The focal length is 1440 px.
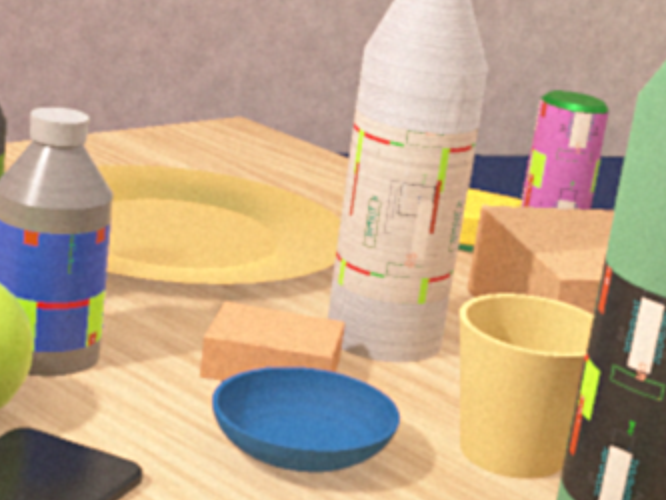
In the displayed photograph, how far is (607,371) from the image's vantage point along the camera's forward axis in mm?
647

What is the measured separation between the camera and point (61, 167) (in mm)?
799

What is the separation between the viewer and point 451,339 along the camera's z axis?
3.121 feet

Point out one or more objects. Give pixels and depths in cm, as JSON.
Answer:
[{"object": "plate", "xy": [213, 227], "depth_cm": 109.0}, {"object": "bottle", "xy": [413, 143], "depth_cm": 85.5}]

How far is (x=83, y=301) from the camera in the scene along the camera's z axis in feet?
2.69

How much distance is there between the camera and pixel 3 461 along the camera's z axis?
0.71 metres

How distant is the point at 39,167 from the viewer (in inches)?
31.45

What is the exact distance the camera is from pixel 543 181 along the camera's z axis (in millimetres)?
1082

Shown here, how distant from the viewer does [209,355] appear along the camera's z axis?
0.84 meters
